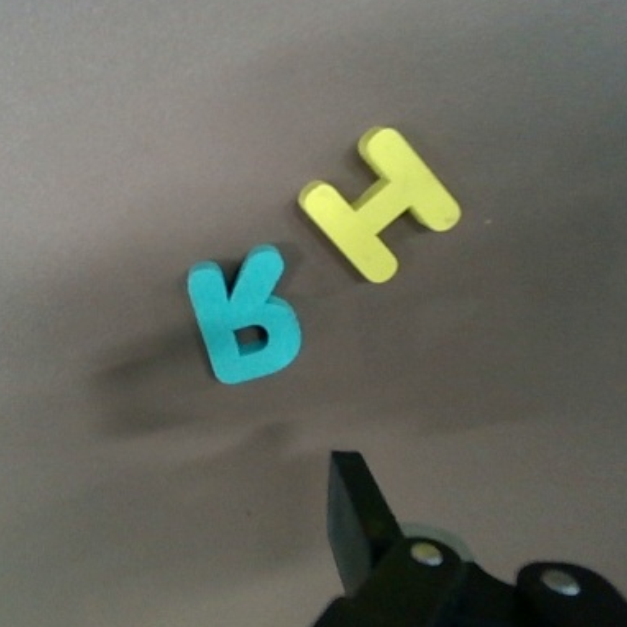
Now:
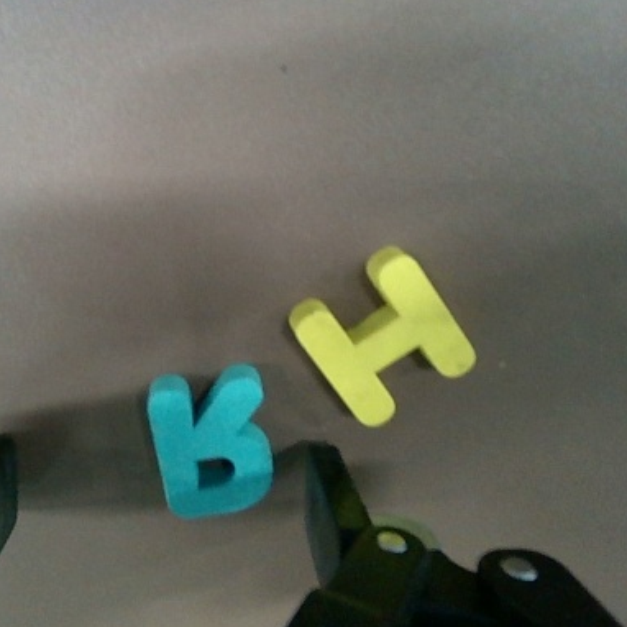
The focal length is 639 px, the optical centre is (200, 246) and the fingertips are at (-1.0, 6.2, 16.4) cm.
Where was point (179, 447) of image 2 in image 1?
[219, 320]
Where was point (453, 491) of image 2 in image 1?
[458, 336]
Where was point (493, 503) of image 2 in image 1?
[495, 344]
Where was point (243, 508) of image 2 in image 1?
[280, 368]
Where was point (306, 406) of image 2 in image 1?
[321, 274]
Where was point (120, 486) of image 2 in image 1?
[170, 360]
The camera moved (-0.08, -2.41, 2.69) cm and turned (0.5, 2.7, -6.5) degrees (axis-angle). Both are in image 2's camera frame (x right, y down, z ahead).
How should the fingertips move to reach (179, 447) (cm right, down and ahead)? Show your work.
Match in image 1: (219, 320)
Lens distortion: small
With the camera's turn undone = (219, 320) rotated by (-0.5, -2.7, 6.5) degrees = (180, 326)
Parallax in y = 326 - 447 = -121 px
Pixels from centre = 326 - 246 = 80 px
Depth = (focal length * move down - pixels from centre * move ahead) / parallax = (639 * (-2.41) - 80 * 2.69) / (-121) = (-1539.99 - 215.2) / (-121) = -1755.19 / (-121) = 14.5 cm
Right of the camera = (x - centre x) * depth / focal length = (179 - 200) * 14.5 / 639 = -0.5 cm
Down from the camera = (y - centre y) * depth / focal length = (447 - 246) * 14.5 / 639 = 4.6 cm
From the fingertips = (right, down, depth) - fingertips = (-0.5, 4.6, 14.5) - (-1.0, 6.2, 16.4) = (0.5, -1.6, -1.9) cm
Between the fingers? maybe
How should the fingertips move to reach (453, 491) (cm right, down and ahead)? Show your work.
Match in image 1: (458, 336)
Lens distortion: small
With the camera's turn undone = (458, 336) rotated by (-0.5, -2.7, 6.5) degrees = (412, 367)
Parallax in y = 367 - 491 = -124 px
Pixels from centre = 367 - 246 = 121 px
Depth = (focal length * move down - pixels from centre * move ahead) / parallax = (639 * (-2.41) - 121 * 2.69) / (-124) = (-1539.99 - 325.49) / (-124) = -1865.48 / (-124) = 15.0 cm
Right of the camera = (x - centre x) * depth / focal length = (453 - 200) * 15.0 / 639 = 5.9 cm
Down from the camera = (y - centre y) * depth / focal length = (491 - 246) * 15.0 / 639 = 5.8 cm
From the fingertips = (right, down, depth) - fingertips = (5.9, 5.8, 15.0) - (-1.0, 6.2, 16.4) = (6.9, -0.4, -1.4) cm
Between the fingers? no
